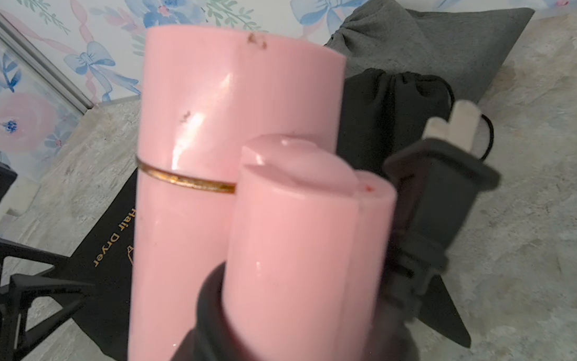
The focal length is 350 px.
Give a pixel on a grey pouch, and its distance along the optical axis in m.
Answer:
(426,44), 0.427 m

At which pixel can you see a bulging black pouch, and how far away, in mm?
(387, 114), 329 mm

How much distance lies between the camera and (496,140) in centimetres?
40.9

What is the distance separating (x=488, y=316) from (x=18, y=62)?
1005mm

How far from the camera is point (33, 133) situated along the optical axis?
83.7 centimetres

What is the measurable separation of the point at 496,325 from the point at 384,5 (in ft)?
1.147

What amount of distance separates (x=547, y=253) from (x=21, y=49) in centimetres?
100.5

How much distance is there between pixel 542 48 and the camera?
1.488 feet

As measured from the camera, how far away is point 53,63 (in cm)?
78.5

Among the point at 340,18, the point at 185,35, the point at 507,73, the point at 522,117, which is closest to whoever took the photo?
the point at 185,35

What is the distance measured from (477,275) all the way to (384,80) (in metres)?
0.196

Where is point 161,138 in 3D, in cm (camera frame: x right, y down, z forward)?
(-3.4, -1.1, 9.4)

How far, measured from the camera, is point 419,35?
0.429 m

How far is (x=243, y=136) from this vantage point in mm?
87

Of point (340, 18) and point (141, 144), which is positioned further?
point (340, 18)

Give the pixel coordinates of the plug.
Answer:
[437, 181]

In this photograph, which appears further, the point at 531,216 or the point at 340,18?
the point at 340,18

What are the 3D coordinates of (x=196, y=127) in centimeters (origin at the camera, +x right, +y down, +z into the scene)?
(-2.3, -1.3, 8.9)

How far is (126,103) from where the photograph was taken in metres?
0.847

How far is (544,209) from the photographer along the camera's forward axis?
1.150 feet
